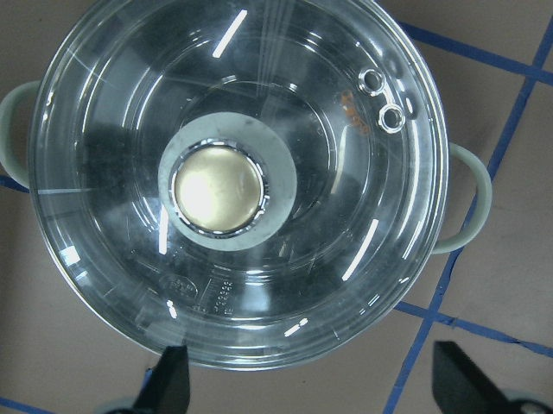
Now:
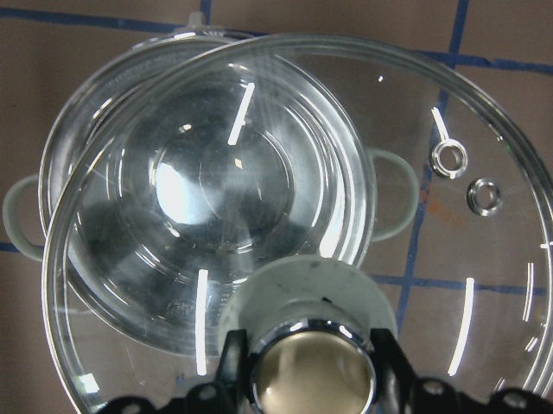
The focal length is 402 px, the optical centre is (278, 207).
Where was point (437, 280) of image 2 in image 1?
[465, 321]
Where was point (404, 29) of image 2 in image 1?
[489, 29]
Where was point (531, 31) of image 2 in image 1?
out of view
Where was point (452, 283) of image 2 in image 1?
[480, 327]
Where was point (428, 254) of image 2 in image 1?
[460, 289]
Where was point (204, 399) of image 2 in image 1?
on the gripper
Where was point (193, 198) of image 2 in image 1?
hidden
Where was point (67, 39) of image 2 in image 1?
out of view
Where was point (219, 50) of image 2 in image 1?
out of view
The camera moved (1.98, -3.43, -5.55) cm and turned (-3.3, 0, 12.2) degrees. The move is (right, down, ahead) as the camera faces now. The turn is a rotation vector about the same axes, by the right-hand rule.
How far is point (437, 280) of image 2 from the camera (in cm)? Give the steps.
In image 1: (465, 321)
Lens distortion: small
With the camera's turn undone = (465, 321) rotated by (3.3, 0, -12.2) degrees = (480, 255)
Shift in x = 480 − 437 = 43 px
Pixels from centre = 480 − 278 = 202 px
Depth = (focal length × move right − pixels from centre × move ahead) ÷ shift = (402 × 1.98 − 202 × (-5.55)) ÷ 43 = (795.96 − (-1121.1)) ÷ 43 = 1917.06 ÷ 43 = 44.6 cm
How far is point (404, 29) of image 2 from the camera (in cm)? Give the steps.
In image 1: (489, 29)
Lens distortion: small
With the camera's turn undone = (489, 29) rotated by (3.3, 0, -12.2) degrees = (449, -42)
Shift in y = -42 − 29 = -71 px
Pixels from centre = -42 − 207 = -249 px
Depth = (focal length × move down − pixels from centre × move ahead) ÷ shift = (402 × (-3.43) − (-249) × (-5.55)) ÷ (-71) = (-1378.86 − 1381.95) ÷ (-71) = -2760.81 ÷ (-71) = 38.9 cm
